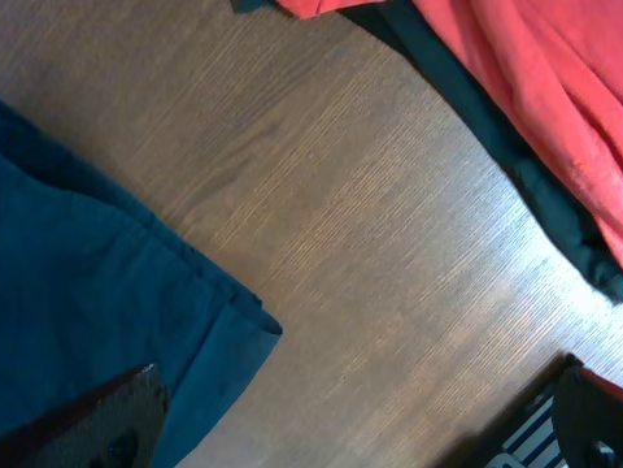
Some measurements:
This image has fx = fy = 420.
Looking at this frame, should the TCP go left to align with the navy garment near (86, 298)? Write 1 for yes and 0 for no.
1
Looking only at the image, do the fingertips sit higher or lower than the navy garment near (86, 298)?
lower
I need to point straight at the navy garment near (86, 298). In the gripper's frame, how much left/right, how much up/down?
left 0.225 meters and down 0.120 meters
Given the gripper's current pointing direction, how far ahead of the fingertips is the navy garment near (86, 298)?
roughly 0.216 meters
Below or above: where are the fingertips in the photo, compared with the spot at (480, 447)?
above
